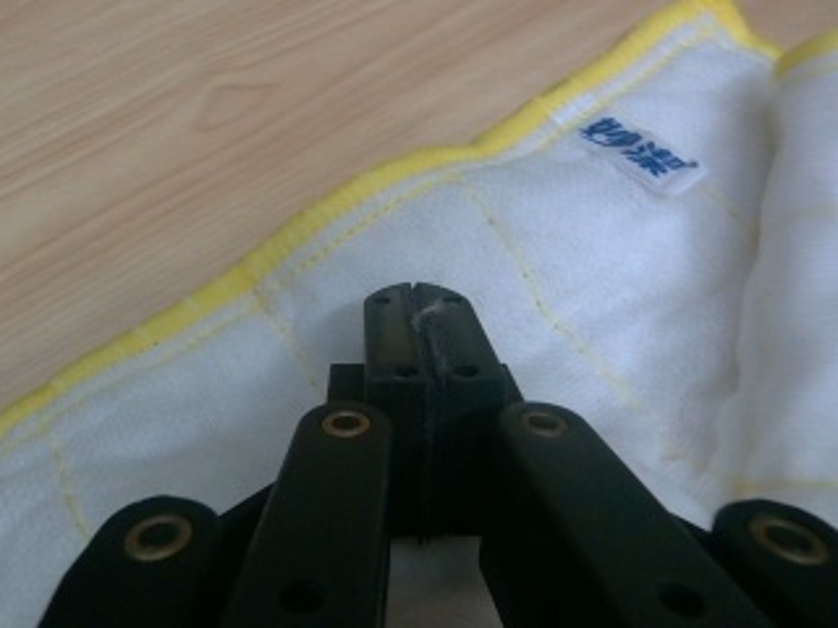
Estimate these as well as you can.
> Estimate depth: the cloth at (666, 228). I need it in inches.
4.8 in.
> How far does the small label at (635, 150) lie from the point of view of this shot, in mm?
129 mm.
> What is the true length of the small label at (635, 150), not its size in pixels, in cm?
2.6 cm.
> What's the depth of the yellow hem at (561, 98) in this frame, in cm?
13.5 cm.
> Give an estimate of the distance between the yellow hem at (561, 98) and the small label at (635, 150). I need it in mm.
21 mm.
